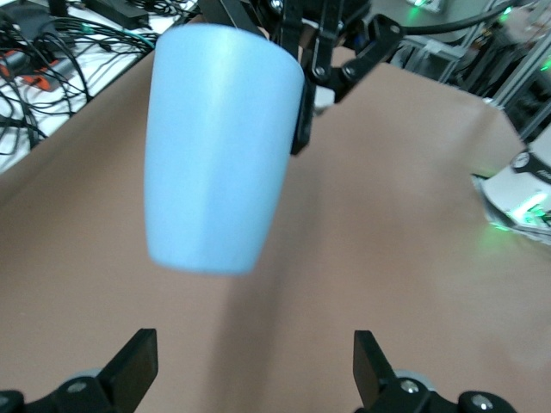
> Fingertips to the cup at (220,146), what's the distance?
9.3 centimetres, roughly.
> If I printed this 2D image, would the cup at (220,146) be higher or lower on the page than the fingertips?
In the 2D image, the cup at (220,146) appears higher than the fingertips.
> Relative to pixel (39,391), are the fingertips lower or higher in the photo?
In the photo, the fingertips appear higher than pixel (39,391).
